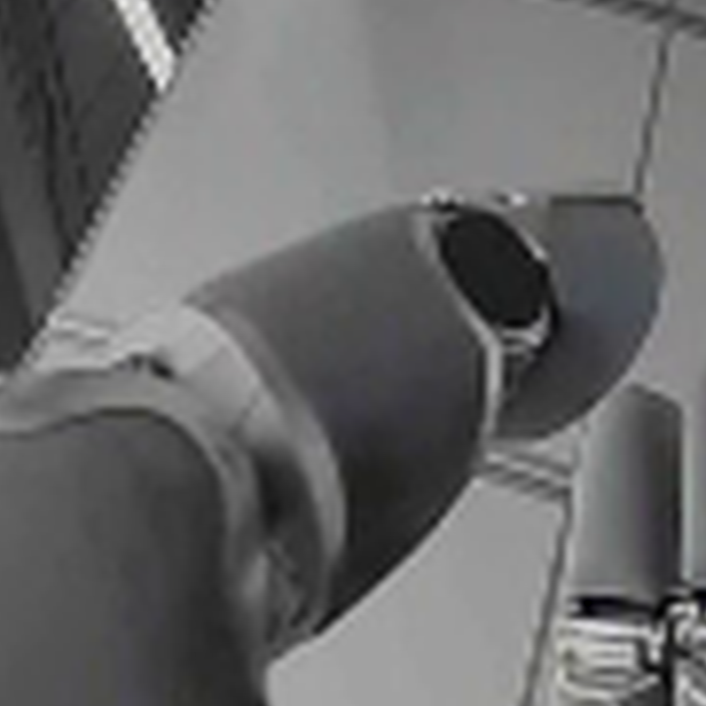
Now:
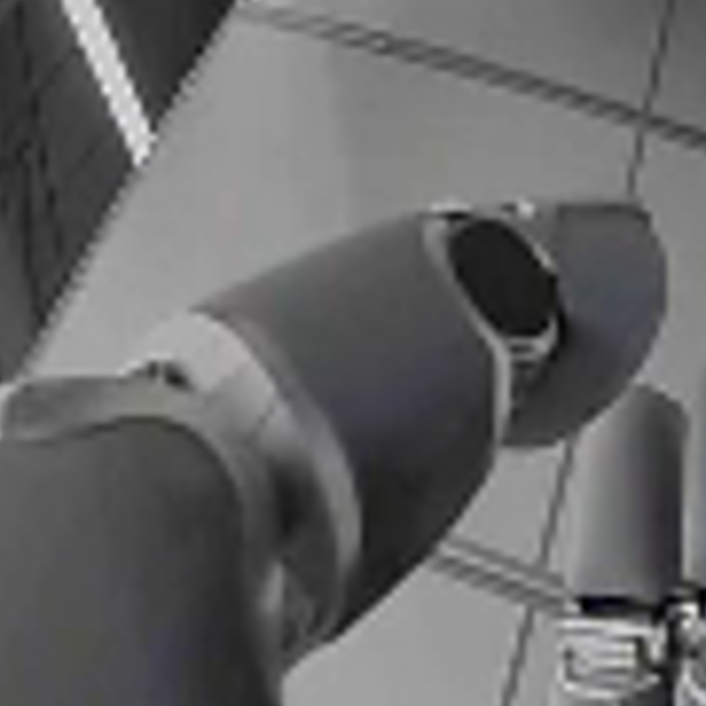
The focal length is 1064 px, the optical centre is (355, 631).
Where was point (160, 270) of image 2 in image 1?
[181, 206]
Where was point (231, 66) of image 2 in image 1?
out of view
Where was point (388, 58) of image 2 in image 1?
out of view
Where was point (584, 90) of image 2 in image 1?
out of view
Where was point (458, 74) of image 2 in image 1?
out of view
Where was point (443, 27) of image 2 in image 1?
out of view
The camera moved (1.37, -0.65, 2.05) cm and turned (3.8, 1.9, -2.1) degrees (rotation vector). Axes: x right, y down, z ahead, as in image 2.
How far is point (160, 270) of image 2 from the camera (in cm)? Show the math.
In image 1: (181, 206)
Lens distortion: too large to triangulate
Depth by eye ~ 166.9 cm
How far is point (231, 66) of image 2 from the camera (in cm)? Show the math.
In image 1: out of view, so can't triangulate
Depth by eye ~ 189.7 cm
